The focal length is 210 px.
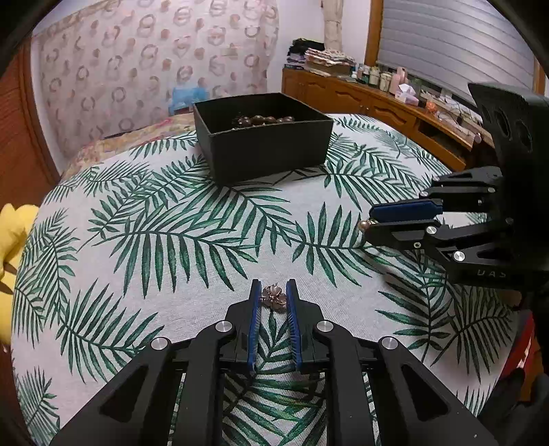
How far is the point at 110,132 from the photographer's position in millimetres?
1347

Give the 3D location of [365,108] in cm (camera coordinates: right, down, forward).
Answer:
(62.9, -85.9, 117.2)

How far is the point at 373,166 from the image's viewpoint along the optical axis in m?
0.244

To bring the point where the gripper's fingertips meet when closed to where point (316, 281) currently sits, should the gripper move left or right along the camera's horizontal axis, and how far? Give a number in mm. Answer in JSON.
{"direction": "right", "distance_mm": 29}

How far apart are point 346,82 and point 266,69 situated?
0.921 m

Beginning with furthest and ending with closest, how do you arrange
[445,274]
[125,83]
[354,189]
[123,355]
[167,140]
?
[125,83]
[167,140]
[354,189]
[445,274]
[123,355]

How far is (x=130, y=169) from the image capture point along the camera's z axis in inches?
8.61

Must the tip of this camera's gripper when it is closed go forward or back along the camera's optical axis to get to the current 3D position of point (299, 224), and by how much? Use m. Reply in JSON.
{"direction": "forward", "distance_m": 0.041}

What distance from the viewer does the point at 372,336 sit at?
11.4 cm

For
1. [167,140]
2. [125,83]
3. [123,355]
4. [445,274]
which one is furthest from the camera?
[125,83]

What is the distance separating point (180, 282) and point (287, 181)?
0.454ft

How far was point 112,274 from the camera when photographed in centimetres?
12.8

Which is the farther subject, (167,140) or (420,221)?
(167,140)

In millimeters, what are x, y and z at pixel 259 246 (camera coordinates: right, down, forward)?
(-11, 9, 156)

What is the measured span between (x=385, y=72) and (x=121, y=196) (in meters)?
1.966

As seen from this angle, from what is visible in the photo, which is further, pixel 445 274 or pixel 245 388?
pixel 445 274

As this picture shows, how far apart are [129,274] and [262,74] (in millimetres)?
2237

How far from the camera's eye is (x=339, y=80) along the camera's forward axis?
4.066 ft

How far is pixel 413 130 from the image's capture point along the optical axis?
932 mm

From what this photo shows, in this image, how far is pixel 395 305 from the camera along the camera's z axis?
127mm

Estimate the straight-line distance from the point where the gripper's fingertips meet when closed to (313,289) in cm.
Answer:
2.6

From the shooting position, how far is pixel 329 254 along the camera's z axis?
15.4 centimetres

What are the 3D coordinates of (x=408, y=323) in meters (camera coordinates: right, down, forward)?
(0.095, 0.063, 0.118)

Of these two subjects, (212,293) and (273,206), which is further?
(273,206)

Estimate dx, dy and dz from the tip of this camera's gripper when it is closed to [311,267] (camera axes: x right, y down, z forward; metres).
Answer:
(0.026, -0.011, 0.016)

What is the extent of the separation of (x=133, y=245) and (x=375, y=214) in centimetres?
20.1

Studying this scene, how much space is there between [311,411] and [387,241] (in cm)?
12.1
